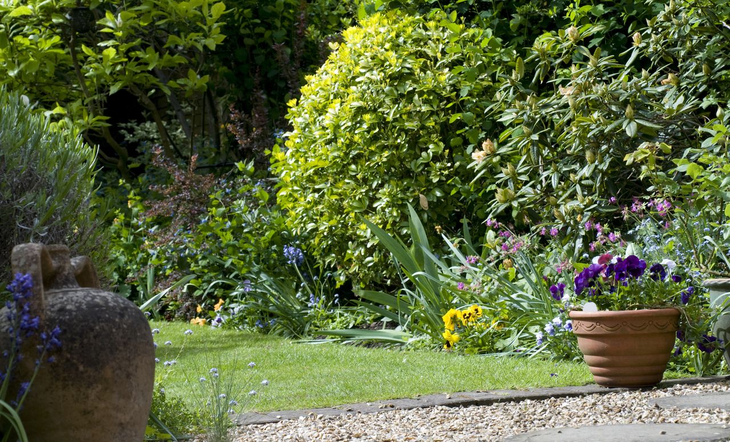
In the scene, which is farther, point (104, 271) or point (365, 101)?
point (365, 101)

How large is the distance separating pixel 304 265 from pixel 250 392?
335 cm

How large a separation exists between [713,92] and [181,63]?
5.77m

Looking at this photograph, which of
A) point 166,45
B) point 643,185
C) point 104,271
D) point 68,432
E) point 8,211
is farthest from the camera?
point 166,45

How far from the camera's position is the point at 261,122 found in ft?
27.5

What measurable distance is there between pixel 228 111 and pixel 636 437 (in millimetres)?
7480

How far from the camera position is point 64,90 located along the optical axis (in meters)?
8.37

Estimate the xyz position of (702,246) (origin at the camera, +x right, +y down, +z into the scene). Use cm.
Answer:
(182, 14, 435)

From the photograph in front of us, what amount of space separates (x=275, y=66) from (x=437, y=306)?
4286 millimetres

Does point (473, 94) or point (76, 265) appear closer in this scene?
point (76, 265)

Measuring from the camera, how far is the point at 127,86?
8789mm

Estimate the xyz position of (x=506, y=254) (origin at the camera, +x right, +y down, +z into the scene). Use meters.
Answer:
(0.92, 0.22, 5.27)

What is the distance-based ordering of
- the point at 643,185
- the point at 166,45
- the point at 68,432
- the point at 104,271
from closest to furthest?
1. the point at 68,432
2. the point at 104,271
3. the point at 643,185
4. the point at 166,45

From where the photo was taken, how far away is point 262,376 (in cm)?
457

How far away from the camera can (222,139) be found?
31.9 ft

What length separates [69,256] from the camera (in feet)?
8.31

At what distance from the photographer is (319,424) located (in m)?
3.26

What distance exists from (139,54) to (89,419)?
20.0 feet

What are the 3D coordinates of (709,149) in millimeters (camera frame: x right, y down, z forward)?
(2128, -443, 4980)

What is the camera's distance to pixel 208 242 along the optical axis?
7.01 meters

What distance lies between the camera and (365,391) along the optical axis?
3914mm

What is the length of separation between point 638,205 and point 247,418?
2848mm

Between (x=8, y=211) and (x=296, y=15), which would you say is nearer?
(x=8, y=211)
